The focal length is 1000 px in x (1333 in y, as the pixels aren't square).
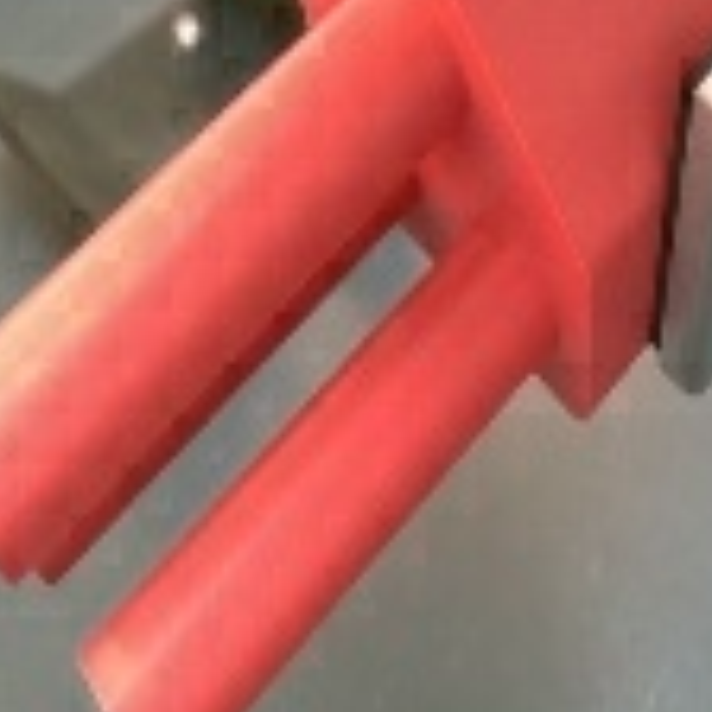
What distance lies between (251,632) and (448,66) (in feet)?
0.173

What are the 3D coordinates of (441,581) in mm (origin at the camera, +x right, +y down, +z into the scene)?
(24, 47, 275)

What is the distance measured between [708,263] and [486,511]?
17.5 cm

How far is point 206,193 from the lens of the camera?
110mm

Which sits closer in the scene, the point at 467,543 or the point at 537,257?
the point at 537,257

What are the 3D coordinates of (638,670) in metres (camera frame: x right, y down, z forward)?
(0.075, 0.063, 0.254)

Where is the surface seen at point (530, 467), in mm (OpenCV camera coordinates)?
(52, 25, 287)

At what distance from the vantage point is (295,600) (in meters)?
0.113

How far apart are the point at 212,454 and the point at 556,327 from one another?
0.642ft

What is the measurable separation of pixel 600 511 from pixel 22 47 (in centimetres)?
26.8

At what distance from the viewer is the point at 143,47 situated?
0.388 meters

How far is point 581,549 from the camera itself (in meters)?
0.273

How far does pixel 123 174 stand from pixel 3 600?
11.7 centimetres

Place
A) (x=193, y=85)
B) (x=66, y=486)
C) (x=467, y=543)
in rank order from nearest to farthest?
(x=66, y=486), (x=467, y=543), (x=193, y=85)

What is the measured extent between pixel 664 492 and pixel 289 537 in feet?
0.624

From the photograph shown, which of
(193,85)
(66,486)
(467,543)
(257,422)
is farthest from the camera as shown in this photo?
(193,85)

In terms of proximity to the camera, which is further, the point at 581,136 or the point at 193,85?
the point at 193,85

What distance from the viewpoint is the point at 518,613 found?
267mm

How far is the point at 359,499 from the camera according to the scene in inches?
4.52

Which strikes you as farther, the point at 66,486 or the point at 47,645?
the point at 47,645

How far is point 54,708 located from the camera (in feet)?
0.907

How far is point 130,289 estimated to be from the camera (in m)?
0.107

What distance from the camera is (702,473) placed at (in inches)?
10.93
